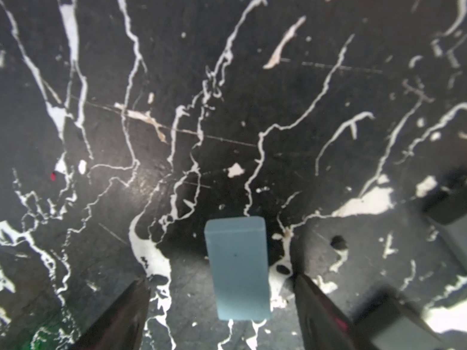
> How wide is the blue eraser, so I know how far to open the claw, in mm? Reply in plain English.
About 24 millimeters, judging by the image.
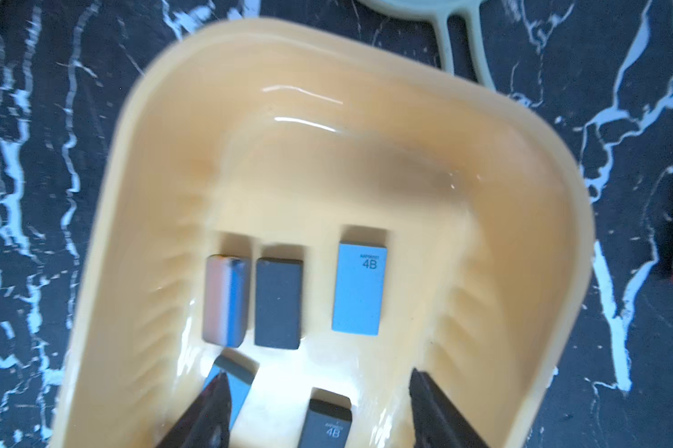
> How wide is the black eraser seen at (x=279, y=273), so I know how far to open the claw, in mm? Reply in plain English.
About 24 millimeters, judging by the image.
